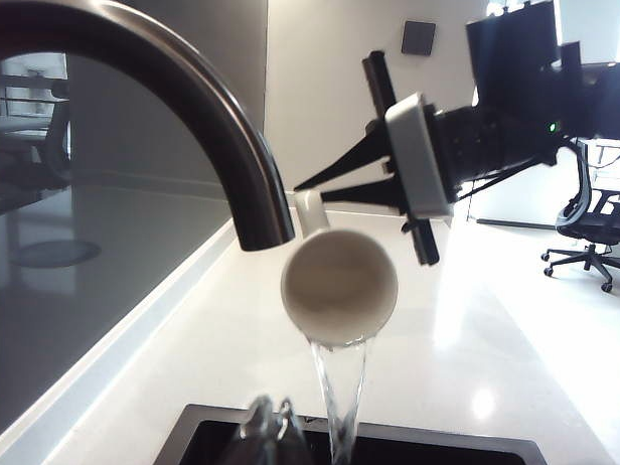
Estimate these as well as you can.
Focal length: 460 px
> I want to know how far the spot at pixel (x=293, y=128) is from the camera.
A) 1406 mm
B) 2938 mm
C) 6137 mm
A
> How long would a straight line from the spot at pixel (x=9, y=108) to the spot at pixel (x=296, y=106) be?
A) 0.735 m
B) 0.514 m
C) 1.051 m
C
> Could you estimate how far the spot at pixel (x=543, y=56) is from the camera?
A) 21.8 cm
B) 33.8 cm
B
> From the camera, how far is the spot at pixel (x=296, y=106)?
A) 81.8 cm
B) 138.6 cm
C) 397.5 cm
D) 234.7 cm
B
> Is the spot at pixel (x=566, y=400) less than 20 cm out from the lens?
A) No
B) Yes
A
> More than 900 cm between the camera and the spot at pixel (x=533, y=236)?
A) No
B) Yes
A
